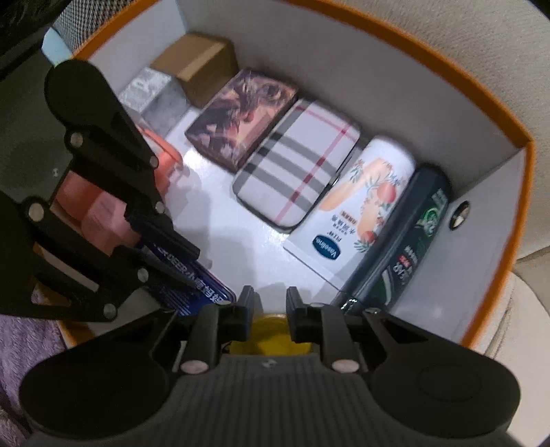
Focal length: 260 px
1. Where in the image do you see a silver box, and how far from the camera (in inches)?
(155, 96), 7.3 in
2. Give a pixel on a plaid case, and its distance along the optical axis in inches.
(299, 162), 7.3 in
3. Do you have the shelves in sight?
no
